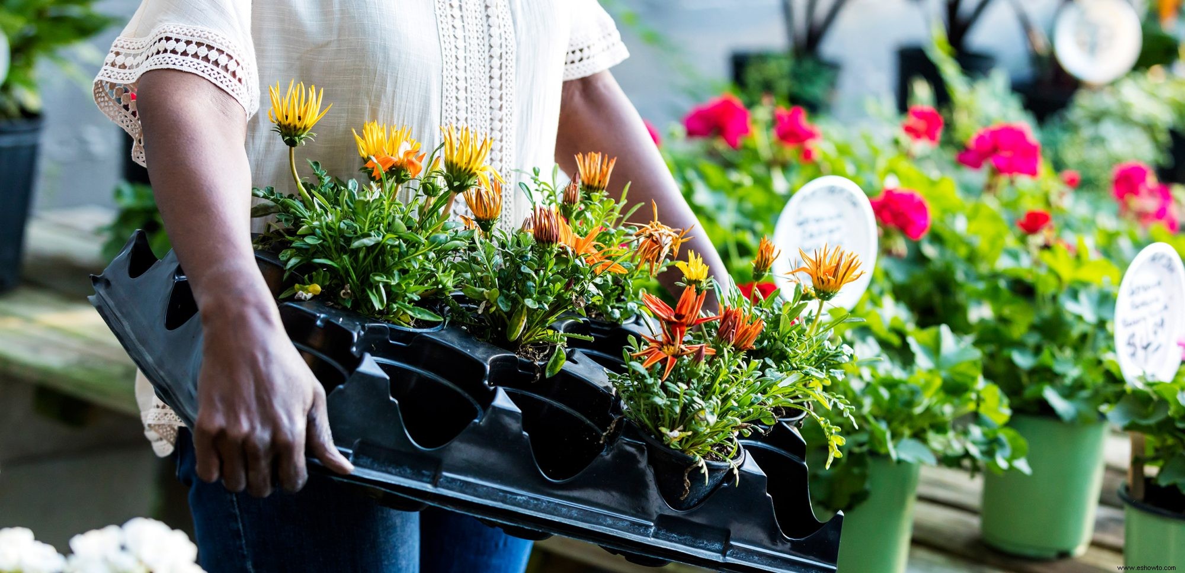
Question: Do you know how wide the potted plant at 725,380 is in m?
Answer: 0.2

Question: Check which of the potted plant at 725,380 and the green plastic flower pot at 1046,491 is farther from the camera.
Answer: green plastic flower pot

Question: Planning a pinch grasp on the plant label stake at 828,228: how wide is it in m?
Answer: 0.1

Question: Check whether the green plastic flower pot at 1046,491 measures more than 0.07 m from side to side.
Answer: yes

